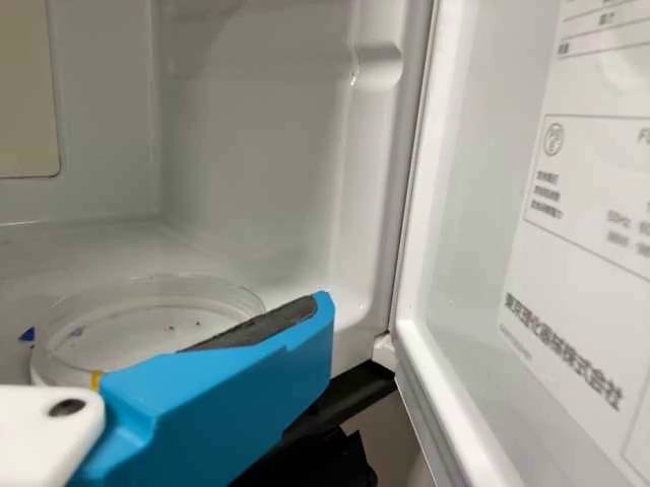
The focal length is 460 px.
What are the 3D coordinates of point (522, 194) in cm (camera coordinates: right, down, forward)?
(5.7, -1.4, 13.2)

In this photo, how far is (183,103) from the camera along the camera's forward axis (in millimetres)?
354

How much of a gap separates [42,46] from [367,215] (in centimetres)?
26.1

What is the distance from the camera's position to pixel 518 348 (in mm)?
129

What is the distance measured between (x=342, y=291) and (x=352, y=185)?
0.063m

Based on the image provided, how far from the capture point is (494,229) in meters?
0.151

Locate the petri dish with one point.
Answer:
(131, 330)

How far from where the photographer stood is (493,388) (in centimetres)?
14.4

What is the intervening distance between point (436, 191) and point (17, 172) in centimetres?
30.7

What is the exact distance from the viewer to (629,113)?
9.0cm

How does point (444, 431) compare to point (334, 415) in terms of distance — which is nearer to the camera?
point (444, 431)

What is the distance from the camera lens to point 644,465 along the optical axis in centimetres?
8.0

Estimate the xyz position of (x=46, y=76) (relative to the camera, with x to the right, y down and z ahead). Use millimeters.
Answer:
(-197, -118, 325)

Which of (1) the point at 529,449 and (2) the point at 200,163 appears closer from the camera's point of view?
(1) the point at 529,449

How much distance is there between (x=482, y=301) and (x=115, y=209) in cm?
32.3

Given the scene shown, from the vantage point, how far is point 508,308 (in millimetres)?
137

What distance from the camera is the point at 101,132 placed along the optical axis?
1.168 feet
